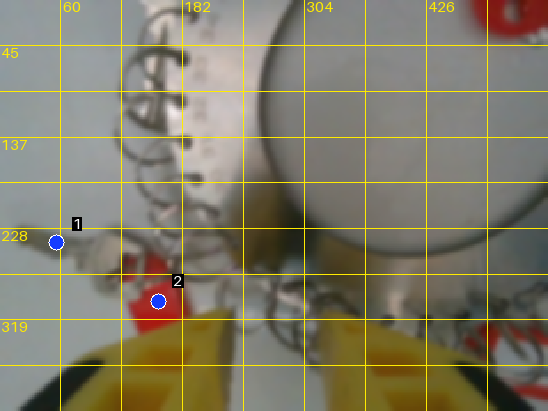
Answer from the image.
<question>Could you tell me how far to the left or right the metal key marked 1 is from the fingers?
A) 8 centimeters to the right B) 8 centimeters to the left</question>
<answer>B</answer>
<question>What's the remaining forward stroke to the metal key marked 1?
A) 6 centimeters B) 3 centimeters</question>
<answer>B</answer>
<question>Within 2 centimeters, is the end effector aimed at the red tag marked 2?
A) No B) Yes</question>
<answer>A</answer>
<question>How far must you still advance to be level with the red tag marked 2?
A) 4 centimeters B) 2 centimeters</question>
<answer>B</answer>
